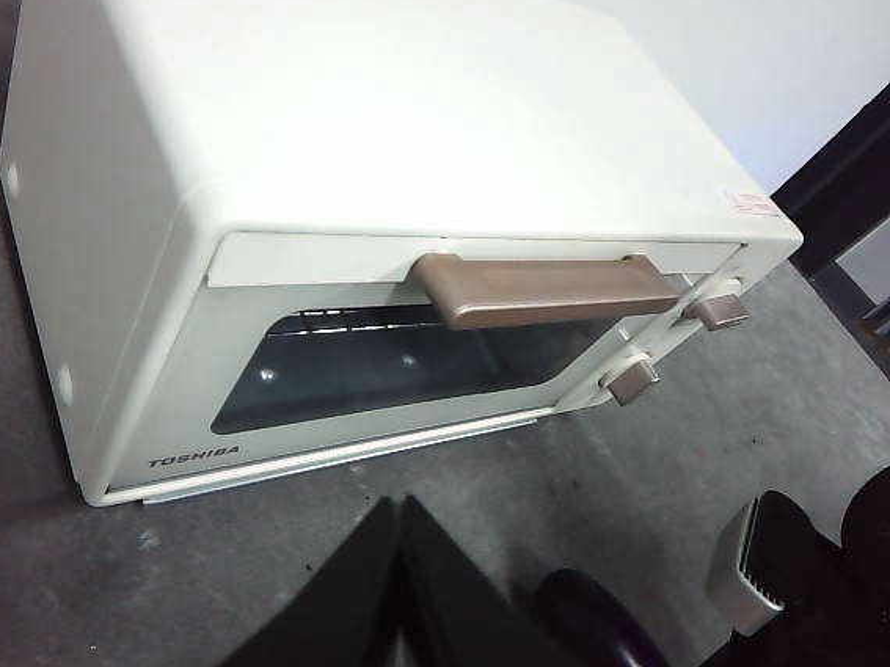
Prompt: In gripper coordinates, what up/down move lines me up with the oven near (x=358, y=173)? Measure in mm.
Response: Up by 42 mm.

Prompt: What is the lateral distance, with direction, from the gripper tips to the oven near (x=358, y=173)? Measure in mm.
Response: Left by 14 mm.

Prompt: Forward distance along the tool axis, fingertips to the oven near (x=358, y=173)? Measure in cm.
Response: About 13.2 cm.

